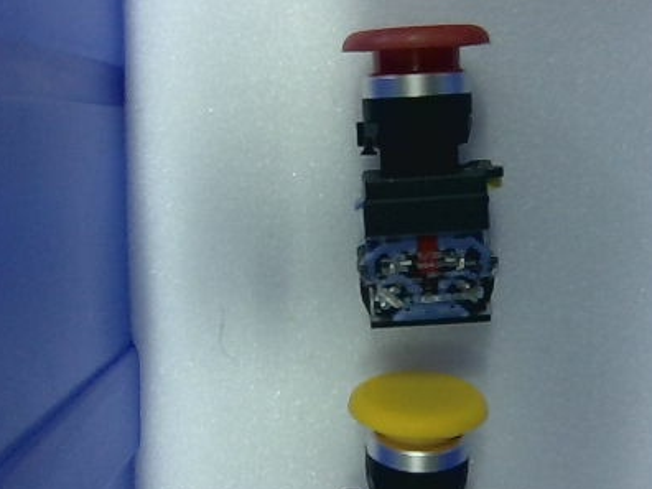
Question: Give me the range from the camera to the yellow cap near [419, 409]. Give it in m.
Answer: 0.208m

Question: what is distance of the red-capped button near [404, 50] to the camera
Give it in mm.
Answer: 190mm

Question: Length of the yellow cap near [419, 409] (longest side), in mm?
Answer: 37mm

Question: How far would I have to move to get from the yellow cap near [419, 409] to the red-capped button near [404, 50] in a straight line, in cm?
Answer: 9.5cm

